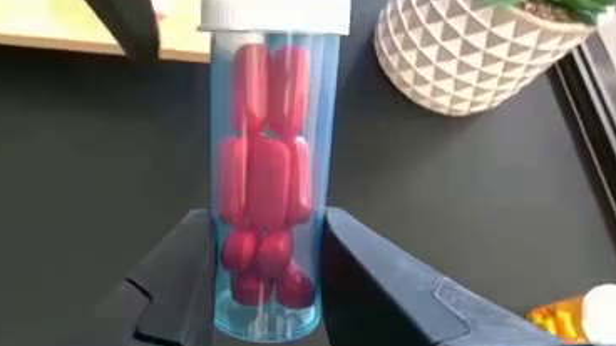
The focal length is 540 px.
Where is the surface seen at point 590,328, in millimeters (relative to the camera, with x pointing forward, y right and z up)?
(363, 169, -94)

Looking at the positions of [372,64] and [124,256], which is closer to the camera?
[124,256]

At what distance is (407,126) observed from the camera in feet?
1.51

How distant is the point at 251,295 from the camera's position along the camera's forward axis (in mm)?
100

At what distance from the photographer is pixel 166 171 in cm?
37.9

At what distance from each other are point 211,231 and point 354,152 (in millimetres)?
346

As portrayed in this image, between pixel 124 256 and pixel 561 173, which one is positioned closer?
pixel 124 256

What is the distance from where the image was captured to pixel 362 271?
8.1 centimetres

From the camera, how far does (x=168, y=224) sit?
0.36 metres

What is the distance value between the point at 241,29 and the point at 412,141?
381 millimetres

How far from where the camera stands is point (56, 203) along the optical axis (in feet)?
1.13

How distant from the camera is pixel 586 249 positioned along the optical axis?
18.32 inches

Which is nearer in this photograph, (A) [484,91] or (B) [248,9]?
(B) [248,9]

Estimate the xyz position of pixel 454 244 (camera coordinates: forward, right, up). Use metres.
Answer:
(0.430, 0.107, -0.053)

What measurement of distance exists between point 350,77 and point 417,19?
0.07 meters

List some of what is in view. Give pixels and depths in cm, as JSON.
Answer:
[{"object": "red-pill bottle", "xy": [266, 176], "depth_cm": 9.5}]

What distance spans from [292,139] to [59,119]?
327 millimetres

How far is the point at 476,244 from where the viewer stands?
0.44 meters
